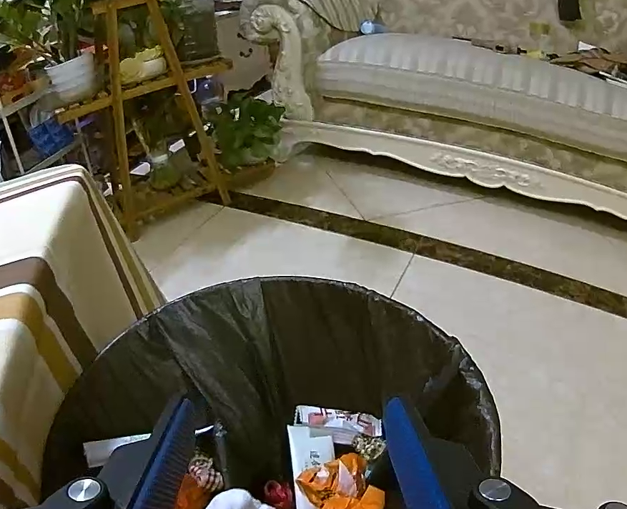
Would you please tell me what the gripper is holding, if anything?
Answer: Nothing, its jaws are open.
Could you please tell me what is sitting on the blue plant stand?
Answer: The stand is brown wood; it holds potted plants.
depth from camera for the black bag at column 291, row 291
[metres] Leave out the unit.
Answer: 0.334
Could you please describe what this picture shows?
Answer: An open gripper is poised over a black-lined container of wrappers and other litter, in a tiled room with a pale ornate sofa and potted plants on a wooden stand.
